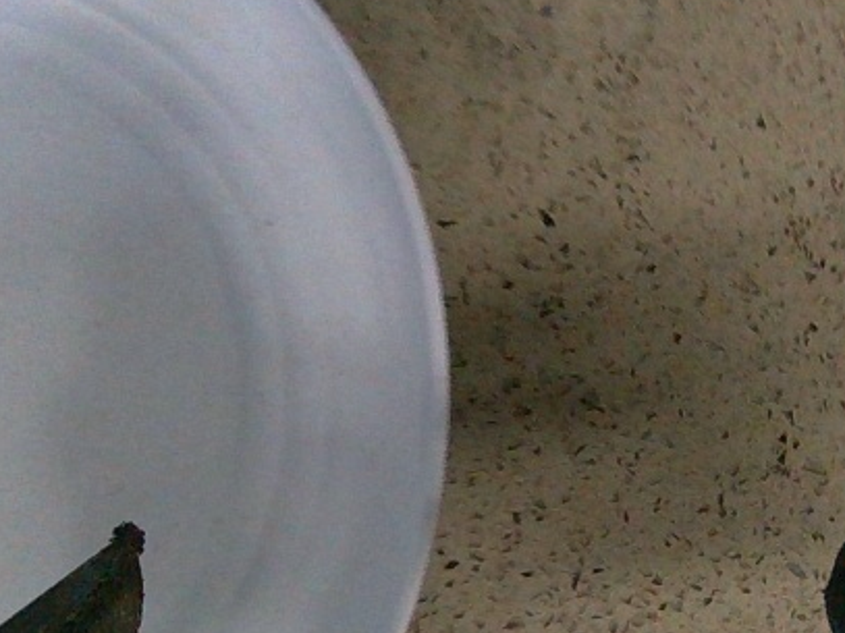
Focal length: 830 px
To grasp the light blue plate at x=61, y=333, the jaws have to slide left.
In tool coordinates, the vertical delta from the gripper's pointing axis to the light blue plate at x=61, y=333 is 0.006 m up.
